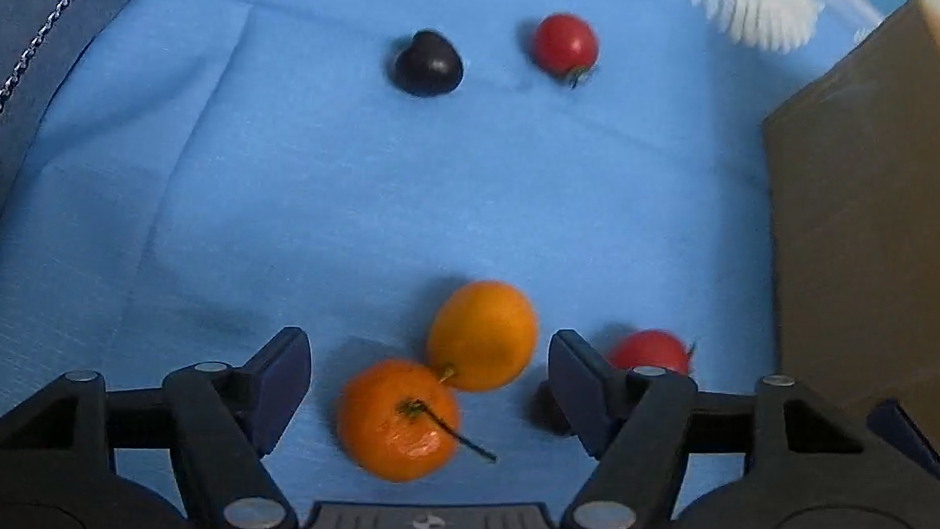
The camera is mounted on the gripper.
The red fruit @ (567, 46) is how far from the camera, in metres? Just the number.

0.273

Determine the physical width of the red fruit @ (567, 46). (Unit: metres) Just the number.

0.033

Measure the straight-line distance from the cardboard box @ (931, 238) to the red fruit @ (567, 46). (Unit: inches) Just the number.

7.6

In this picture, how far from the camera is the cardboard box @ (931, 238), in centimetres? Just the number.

19.1

